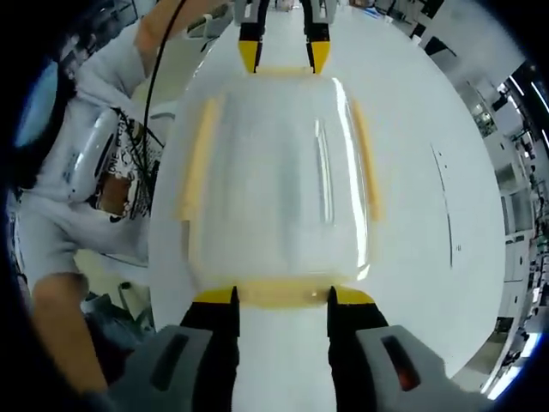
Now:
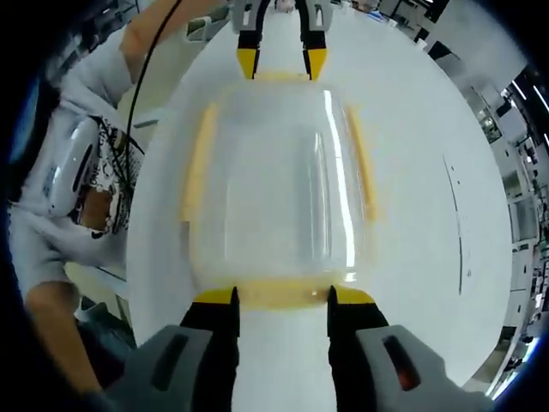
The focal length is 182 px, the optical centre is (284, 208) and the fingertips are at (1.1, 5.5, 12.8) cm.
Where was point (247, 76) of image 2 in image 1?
[249, 70]
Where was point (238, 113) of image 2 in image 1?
[240, 108]
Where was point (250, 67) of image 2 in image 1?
[252, 60]
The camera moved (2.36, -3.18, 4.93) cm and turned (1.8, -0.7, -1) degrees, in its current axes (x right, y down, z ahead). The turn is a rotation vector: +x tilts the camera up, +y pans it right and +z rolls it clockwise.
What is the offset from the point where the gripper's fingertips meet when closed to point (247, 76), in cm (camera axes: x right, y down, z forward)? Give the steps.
Same point in image 1: (249, 70)
Lens distortion: too large to triangulate
Depth by eye ≈ 16.0 cm
Right of the camera ≈ -4.1 cm
Down from the camera ≈ -14.7 cm
From the fingertips = (right, down, depth) - fingertips = (-4.1, -14.7, 16.0) - (1.1, 5.5, 12.8) = (-5.2, -20.2, 3.2) cm
Is that point where the fingertips would close? no
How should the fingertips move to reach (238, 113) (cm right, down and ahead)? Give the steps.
Same point in image 1: (240, 108)
Lens distortion: too large to triangulate
Depth by eye ≈ 23.8 cm
Right of the camera ≈ -6.9 cm
Down from the camera ≈ -14.2 cm
From the fingertips = (right, down, depth) - fingertips = (-6.9, -14.2, 23.8) - (1.1, 5.5, 12.8) = (-8.0, -19.7, 11.0) cm
Is that point where the fingertips would close? no
